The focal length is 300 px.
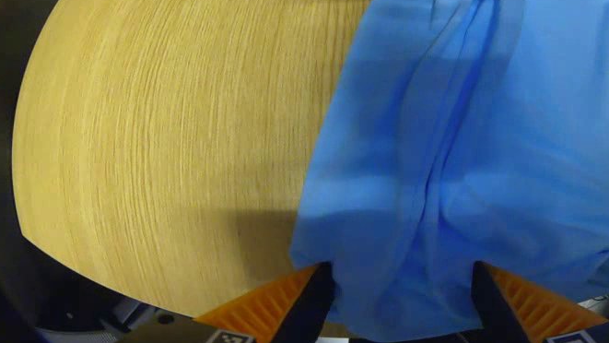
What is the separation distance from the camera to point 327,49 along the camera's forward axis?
0.157m

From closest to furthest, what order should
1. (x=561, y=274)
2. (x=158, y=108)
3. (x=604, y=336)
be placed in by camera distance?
1. (x=604, y=336)
2. (x=561, y=274)
3. (x=158, y=108)

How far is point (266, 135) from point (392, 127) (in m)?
0.071

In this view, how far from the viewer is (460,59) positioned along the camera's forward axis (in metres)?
0.127

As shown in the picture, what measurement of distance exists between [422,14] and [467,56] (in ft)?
0.133

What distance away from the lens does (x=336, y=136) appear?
0.151 meters

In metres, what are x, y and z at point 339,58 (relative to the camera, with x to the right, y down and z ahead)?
(0.017, -0.072, 0.155)

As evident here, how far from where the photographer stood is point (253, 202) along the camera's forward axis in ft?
0.561

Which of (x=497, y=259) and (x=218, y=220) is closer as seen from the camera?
(x=497, y=259)

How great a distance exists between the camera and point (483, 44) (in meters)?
0.125

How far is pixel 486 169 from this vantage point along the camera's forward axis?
129 millimetres

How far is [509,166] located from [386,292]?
0.101m

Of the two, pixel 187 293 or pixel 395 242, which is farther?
pixel 187 293

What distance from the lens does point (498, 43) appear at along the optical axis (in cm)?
12.0

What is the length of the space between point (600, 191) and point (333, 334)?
0.641 feet

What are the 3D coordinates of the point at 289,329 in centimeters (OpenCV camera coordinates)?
(-1.1, 6.7, 9.9)

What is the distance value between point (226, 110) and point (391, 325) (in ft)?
0.558

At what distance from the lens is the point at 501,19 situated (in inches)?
4.64

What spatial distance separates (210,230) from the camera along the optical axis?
0.180m

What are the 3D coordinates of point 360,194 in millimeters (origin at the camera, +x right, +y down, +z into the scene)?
(28, 13, 145)

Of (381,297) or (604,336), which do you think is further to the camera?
(381,297)

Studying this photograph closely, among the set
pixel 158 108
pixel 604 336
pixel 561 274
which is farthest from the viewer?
pixel 158 108

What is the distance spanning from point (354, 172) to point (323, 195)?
0.069ft
